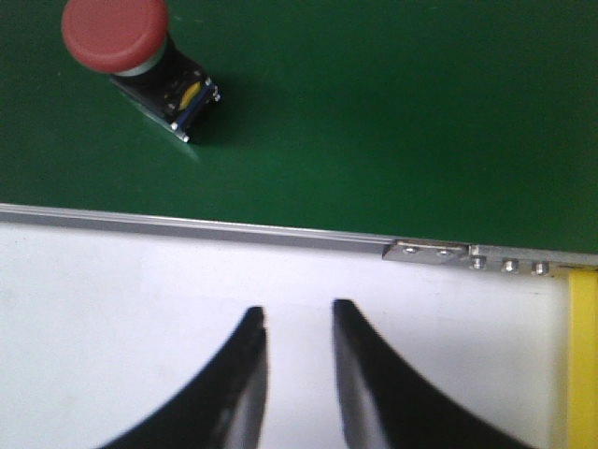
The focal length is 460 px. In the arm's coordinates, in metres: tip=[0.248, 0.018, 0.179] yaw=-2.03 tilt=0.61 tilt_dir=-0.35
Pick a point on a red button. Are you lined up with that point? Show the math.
Red button: pixel (110, 35)
Going straight down, the gripper lands at: (328, 334)
Offset right in the picture ≈ -0.067 m
Offset up in the picture ≈ 0.101 m
Picture right, in the arm's axes = (cos(yaw), sin(yaw)) = (cos(-2.03), sin(-2.03)) = (-0.443, -0.896)
Picture up, in the arm's axes = (-sin(yaw), cos(yaw)) = (0.896, -0.443)
Move = offset right × picture right + offset up × picture up = -0.067 × (-0.443, -0.896) + 0.101 × (0.896, -0.443) = (0.120, 0.015) m
Target = tip + move = (0.248, 0.018) + (0.120, 0.015) = (0.368, 0.033) m
Length of the move = √(0.120² + 0.015²) = 0.121 m
Lined up (within 0.02 m)? 0.121 ≥ 0.02, so no
